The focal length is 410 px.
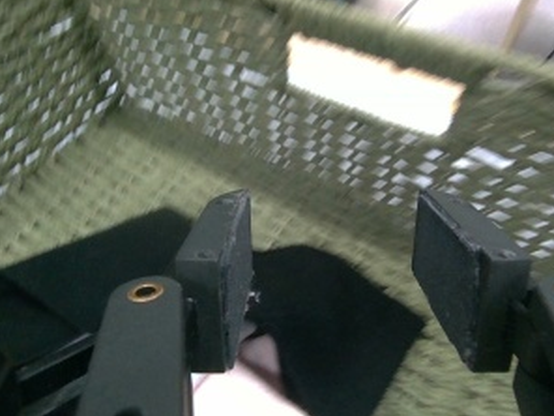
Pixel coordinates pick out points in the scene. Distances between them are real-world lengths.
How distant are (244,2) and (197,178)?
0.114 metres

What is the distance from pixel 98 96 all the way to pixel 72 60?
3.0 centimetres

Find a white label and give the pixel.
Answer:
(369, 70)

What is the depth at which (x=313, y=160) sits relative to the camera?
233 mm

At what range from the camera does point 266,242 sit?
9.12 inches

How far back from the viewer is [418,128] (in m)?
0.179

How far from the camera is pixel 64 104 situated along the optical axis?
268 mm

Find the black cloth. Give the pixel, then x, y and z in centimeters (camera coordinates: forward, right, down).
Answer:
(328,338), at (17.4, 2.2, 5.6)

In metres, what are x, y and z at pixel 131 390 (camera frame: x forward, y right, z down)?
(0.051, -0.018, 0.022)

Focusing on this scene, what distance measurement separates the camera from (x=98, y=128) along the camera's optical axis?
11.53 inches

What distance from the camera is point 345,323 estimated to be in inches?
7.09

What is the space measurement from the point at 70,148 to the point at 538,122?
274mm

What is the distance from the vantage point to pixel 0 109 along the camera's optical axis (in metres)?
0.239

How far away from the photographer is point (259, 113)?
0.753ft

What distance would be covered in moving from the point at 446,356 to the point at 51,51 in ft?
0.903

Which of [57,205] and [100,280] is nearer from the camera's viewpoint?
[100,280]

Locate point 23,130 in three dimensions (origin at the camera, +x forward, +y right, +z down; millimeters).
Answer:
(254, -153, -47)

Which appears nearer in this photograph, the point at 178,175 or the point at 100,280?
the point at 100,280

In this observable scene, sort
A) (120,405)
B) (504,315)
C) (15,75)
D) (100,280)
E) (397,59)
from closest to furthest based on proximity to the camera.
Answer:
(120,405), (504,315), (397,59), (100,280), (15,75)
